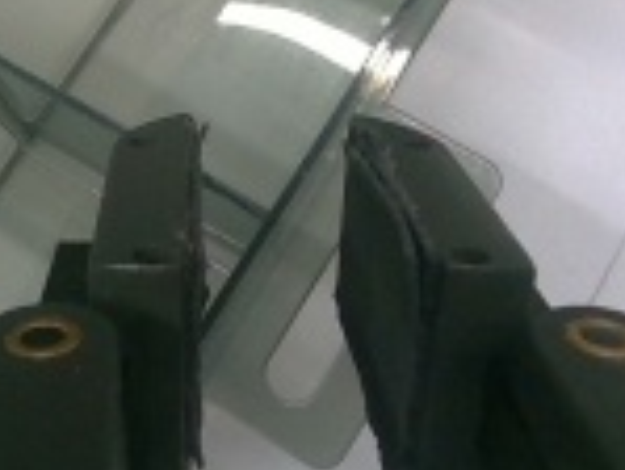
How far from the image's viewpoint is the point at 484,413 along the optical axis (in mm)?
80

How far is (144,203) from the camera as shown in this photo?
8.1 centimetres

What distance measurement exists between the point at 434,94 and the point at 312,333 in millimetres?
44

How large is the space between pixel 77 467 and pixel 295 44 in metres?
0.10

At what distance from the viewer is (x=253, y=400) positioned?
0.457 ft

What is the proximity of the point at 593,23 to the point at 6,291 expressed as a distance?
0.10 meters

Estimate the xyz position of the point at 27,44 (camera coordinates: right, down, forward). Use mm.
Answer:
(-42, -28, 129)

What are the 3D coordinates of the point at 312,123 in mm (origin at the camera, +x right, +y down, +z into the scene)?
(0, -18, 148)

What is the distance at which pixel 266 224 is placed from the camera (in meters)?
0.09

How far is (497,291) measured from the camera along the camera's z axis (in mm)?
75

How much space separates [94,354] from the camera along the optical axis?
0.07 meters

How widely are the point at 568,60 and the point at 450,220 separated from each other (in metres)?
0.08

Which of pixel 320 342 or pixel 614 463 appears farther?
pixel 320 342

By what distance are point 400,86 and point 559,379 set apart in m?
0.09

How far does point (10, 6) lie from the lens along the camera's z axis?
11.9 cm

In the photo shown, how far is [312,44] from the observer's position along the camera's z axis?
15.1cm

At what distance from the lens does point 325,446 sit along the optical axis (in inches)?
5.44

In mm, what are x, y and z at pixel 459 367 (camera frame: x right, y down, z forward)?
(12, 11, 78)

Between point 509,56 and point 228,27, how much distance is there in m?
0.05
